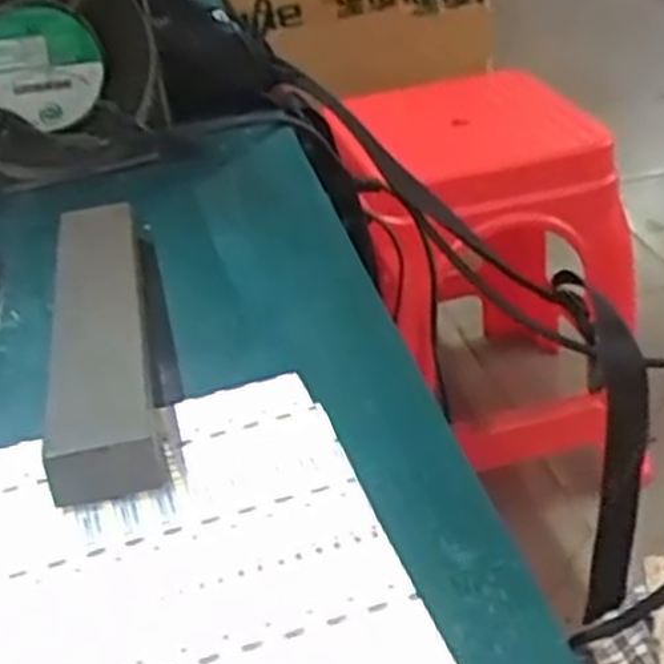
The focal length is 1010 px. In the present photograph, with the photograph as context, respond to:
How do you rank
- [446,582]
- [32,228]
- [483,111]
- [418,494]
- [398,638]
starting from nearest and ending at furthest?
[398,638] → [446,582] → [418,494] → [32,228] → [483,111]

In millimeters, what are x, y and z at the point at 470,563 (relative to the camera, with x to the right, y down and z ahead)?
(38, 64, 278)

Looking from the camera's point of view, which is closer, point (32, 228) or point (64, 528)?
point (64, 528)

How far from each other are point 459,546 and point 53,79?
31.9cm

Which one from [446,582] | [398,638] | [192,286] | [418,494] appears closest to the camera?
[398,638]

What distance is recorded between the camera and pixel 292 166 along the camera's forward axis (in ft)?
1.701

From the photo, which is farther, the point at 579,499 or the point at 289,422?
the point at 579,499

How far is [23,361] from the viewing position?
0.382 m

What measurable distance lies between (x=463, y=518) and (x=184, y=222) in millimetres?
235

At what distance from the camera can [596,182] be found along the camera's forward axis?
1151 millimetres

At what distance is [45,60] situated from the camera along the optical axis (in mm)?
478

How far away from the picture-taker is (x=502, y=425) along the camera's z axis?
1225 millimetres

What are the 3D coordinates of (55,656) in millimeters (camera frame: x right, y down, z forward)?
(-69, 81, 248)

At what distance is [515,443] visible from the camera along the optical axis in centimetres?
122.7

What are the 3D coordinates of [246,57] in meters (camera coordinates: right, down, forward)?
(-0.050, -0.162, 0.595)

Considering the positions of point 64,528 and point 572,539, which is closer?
point 64,528

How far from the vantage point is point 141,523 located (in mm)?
288

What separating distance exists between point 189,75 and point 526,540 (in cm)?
91.0

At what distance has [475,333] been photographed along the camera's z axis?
173.9 centimetres

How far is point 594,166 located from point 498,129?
12.0 cm

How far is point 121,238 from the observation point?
0.428 metres

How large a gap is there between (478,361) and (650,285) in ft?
1.258

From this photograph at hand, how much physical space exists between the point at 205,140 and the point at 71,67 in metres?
0.082
